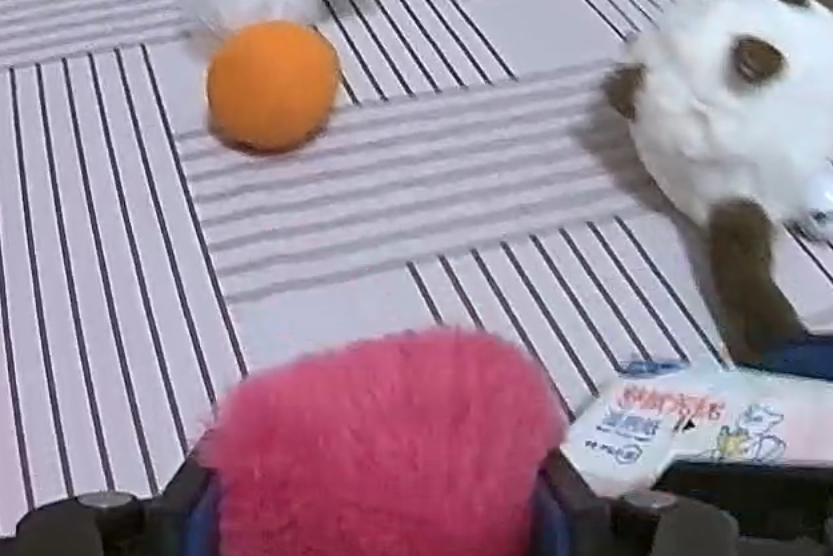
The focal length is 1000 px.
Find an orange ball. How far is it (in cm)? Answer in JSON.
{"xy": [272, 78], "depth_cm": 30.5}
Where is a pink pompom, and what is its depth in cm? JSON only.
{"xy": [375, 470], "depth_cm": 12.7}
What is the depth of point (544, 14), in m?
0.395
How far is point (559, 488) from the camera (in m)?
0.126
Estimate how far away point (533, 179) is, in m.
0.319
